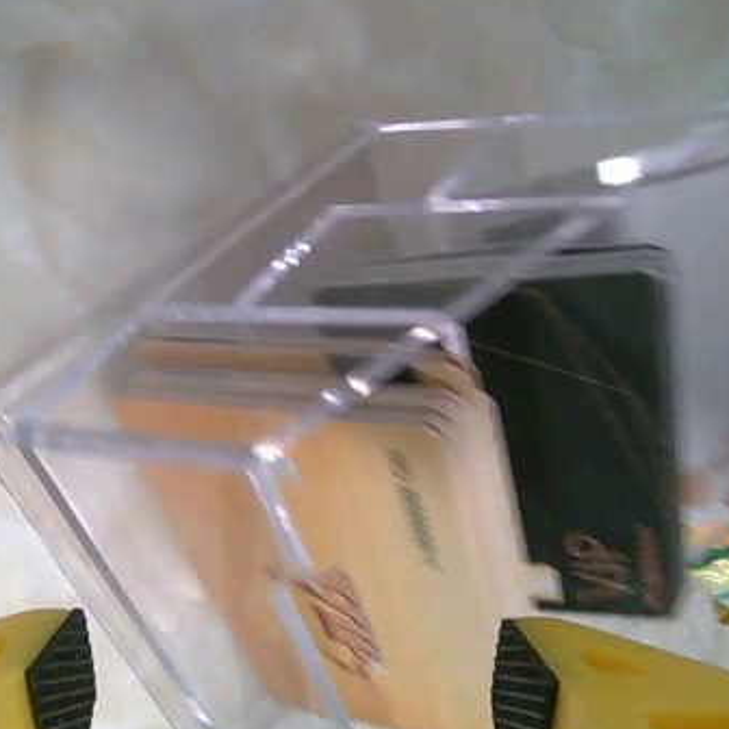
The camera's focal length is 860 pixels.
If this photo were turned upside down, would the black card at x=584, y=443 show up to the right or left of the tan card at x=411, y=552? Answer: left
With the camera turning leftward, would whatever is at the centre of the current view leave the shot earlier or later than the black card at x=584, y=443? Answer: later
